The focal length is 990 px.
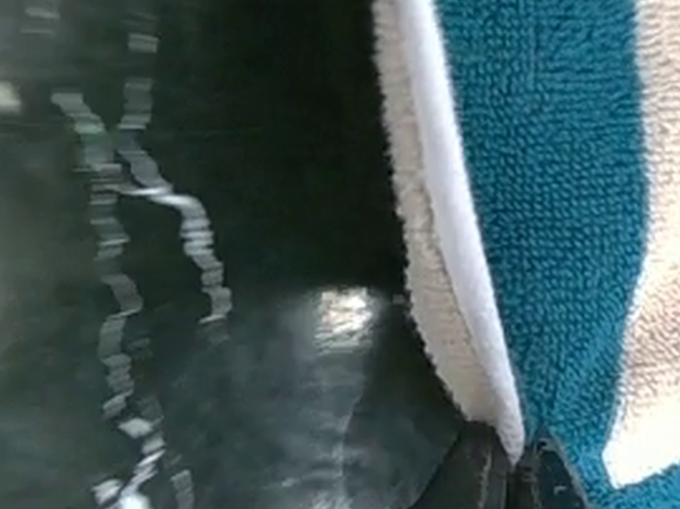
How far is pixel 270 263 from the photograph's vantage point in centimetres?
16.8

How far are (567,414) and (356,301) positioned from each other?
42 millimetres

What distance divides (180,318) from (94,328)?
0.044 feet

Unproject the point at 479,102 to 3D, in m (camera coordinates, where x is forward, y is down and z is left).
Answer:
(0.153, -0.024, -0.022)

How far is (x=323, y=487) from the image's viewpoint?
0.614ft

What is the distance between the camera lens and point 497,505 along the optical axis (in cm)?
10.7

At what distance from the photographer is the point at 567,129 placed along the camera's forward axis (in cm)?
15.7

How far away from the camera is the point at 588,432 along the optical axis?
17.0 cm

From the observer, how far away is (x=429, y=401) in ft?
0.600

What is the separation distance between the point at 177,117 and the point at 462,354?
0.057 metres

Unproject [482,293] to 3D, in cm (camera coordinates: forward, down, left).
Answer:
(15.3, 0.6, -2.2)

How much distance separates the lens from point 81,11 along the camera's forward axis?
0.492 ft

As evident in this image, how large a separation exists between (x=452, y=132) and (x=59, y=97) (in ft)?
0.187

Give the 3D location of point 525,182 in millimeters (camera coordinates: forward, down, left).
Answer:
(158, -12, -30)

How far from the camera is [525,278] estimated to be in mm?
161

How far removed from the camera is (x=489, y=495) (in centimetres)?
11.0

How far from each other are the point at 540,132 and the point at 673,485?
74 mm
